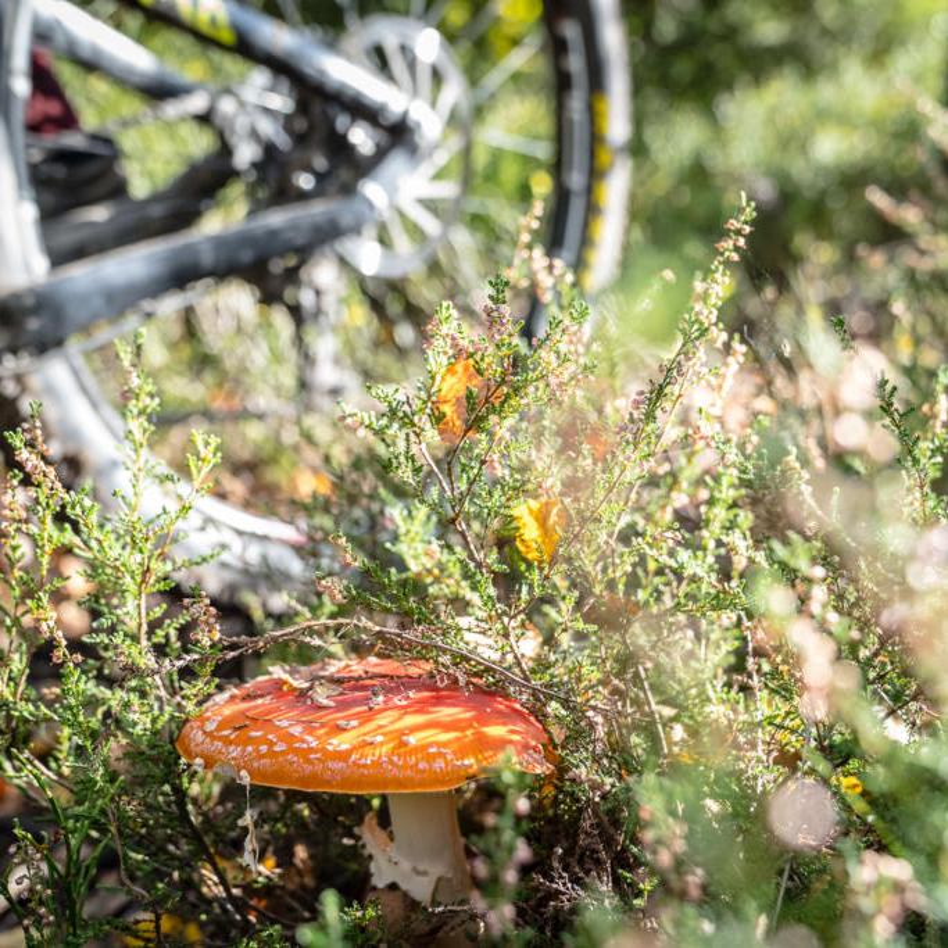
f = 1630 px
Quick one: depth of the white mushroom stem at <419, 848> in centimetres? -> about 69 centimeters
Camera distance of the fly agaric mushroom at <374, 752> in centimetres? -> about 59 centimeters
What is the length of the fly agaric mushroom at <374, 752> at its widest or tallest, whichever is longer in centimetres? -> about 13 centimeters
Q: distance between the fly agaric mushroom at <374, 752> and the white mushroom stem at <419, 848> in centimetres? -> about 11 centimeters
